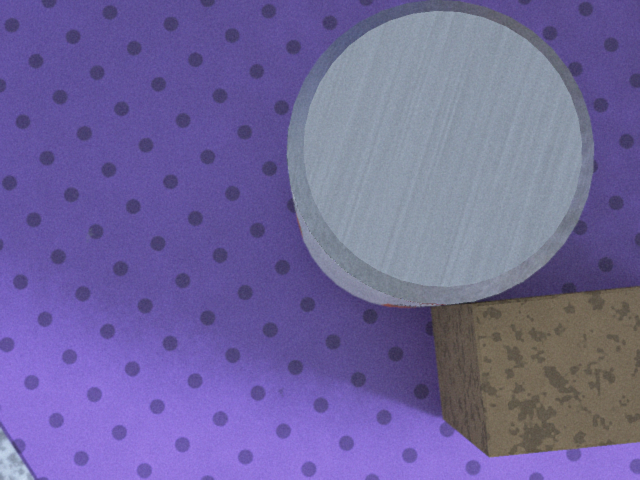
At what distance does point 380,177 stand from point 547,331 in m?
0.06

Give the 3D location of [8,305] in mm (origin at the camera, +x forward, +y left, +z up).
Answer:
(339, 107, -23)

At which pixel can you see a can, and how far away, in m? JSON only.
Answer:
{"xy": [437, 155], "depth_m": 0.233}

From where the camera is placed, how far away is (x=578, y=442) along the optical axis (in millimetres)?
245

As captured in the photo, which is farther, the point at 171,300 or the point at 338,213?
the point at 171,300

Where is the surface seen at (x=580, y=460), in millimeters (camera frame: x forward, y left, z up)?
(336, -89, -75)

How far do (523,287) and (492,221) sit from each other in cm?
11.5

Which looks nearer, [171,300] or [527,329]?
[527,329]

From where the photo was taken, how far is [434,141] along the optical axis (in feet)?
0.76

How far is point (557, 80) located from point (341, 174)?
0.06 meters

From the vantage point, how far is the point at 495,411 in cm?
24.6

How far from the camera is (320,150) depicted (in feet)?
0.76

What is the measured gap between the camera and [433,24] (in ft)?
0.77

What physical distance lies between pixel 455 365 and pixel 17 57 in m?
0.19

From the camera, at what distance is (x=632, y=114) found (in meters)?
0.34

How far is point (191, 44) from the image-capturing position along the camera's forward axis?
34.7 cm

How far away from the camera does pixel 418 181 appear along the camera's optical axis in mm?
232

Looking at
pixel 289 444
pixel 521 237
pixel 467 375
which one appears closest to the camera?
pixel 521 237
